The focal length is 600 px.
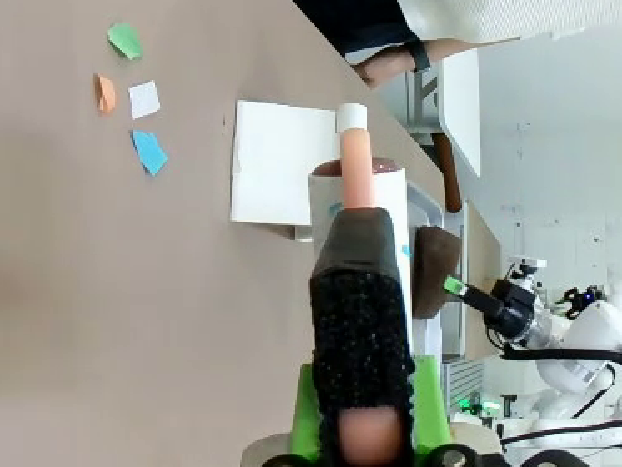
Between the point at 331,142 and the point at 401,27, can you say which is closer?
the point at 331,142

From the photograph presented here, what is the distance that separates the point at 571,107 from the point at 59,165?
429.0 centimetres

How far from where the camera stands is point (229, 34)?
47.8 centimetres

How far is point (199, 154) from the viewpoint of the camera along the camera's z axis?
0.444 m

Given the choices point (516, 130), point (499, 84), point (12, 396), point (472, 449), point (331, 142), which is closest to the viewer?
point (472, 449)

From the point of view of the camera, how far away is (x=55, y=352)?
0.308 meters

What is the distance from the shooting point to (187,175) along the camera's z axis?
0.429 metres

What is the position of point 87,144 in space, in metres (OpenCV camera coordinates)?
(-0.131, -0.052, 0.334)

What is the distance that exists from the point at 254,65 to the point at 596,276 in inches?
158.21

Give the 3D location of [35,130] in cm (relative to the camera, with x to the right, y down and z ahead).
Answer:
(-14.8, -5.5, 29.8)

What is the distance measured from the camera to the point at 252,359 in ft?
1.668

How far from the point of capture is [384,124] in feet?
2.885

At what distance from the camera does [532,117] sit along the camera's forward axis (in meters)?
4.258

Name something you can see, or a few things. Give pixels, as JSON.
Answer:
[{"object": "lint roller", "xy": [354, 160]}]

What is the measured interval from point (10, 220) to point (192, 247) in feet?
0.543

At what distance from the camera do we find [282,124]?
501 millimetres

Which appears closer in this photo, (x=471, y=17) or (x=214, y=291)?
(x=214, y=291)

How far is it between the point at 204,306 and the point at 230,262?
0.165 feet
